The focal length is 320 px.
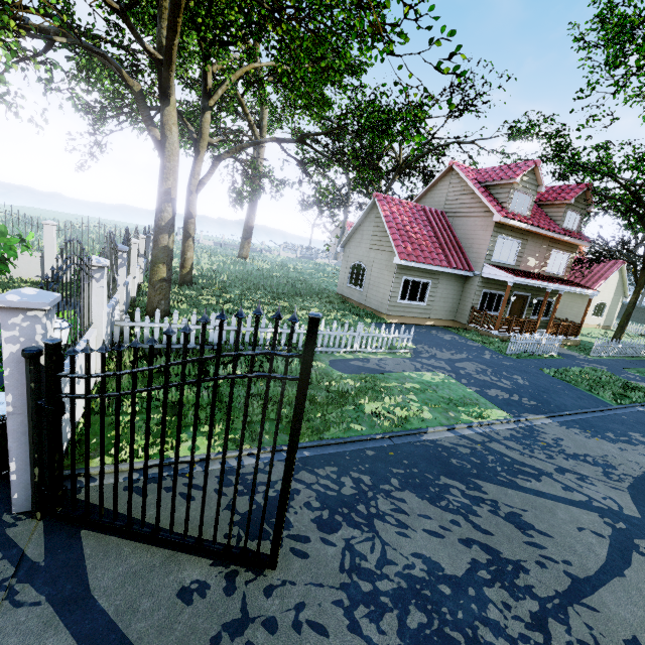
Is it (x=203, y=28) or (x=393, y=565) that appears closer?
(x=393, y=565)

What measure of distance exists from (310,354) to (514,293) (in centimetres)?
2042

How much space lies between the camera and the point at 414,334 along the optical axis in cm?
1538

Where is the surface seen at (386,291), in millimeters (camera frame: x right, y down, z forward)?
(3411, -1638, 17188)

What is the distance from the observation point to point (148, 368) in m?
3.17

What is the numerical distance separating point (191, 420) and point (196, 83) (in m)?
17.1

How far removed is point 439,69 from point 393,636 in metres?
9.16

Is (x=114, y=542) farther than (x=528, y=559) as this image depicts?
No

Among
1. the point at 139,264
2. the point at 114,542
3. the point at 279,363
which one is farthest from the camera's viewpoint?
the point at 139,264

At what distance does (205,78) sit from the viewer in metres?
13.3

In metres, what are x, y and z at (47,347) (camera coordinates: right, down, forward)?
(-2.72, 0.24, 3.20)

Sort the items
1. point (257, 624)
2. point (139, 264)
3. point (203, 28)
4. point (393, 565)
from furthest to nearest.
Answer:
point (139, 264), point (203, 28), point (393, 565), point (257, 624)

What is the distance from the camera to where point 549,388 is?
1138cm

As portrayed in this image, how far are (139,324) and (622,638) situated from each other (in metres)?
9.91

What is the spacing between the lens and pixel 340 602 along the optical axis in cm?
340

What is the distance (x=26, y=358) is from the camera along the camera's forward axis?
10.6 feet

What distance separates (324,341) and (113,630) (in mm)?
8376

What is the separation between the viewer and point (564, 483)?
20.2 feet

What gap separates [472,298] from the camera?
18.2m

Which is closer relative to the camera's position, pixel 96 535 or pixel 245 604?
pixel 245 604

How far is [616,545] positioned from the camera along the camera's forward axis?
4828 millimetres

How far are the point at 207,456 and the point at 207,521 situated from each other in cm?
135

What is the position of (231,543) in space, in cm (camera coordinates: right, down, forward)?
(-108, 262, 383)
